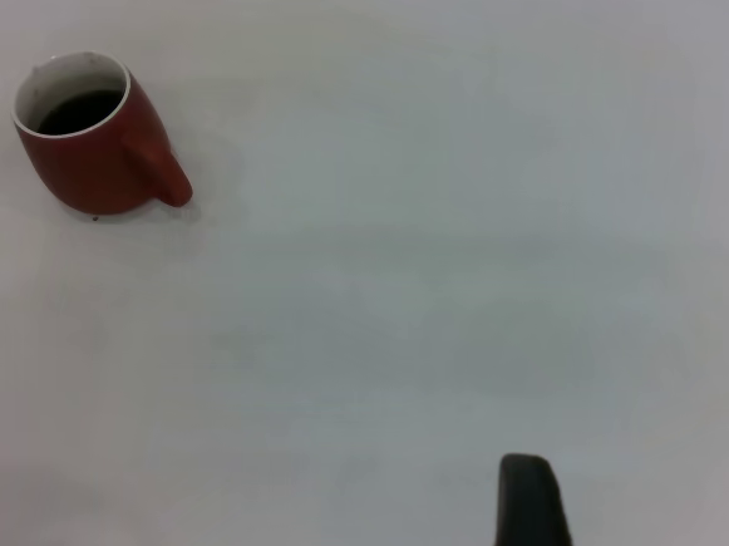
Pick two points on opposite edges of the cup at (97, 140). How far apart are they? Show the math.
Actual span: about 9.4 cm
Edges: (37, 171), (154, 113)
Span in the image = sqrt((154 - 37)^2 + (171 - 113)^2) = 131 px
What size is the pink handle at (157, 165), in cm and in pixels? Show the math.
Actual span: about 6.0 cm
Edges: (139, 134), (181, 205)
Span in the image = sqrt((181 - 139)^2 + (205 - 134)^2) = 82 px
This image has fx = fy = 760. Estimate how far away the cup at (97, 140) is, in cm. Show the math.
Distance from the camera = focal length * actual span / span in the image = 760 * 9.4 / 131 = 54.5 cm
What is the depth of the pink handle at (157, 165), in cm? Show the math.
Distance from the camera = focal length * actual span / span in the image = 760 * 6.0 / 82 = 55.6 cm
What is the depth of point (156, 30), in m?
0.669
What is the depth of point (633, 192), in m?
0.587
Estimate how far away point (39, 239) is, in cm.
56.7
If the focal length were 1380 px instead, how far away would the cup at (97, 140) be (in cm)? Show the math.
Distance from the camera = focal length * actual span / span in the image = 1380 * 9.4 / 131 = 99.0 cm
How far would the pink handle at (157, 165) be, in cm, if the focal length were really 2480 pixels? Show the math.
Distance from the camera = focal length * actual span / span in the image = 2480 * 6.0 / 82 = 181.5 cm
